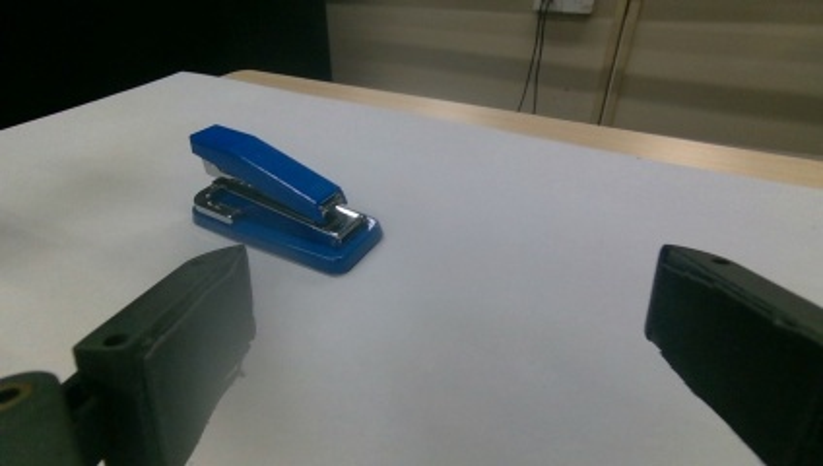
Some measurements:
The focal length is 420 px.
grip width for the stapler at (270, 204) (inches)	2.2
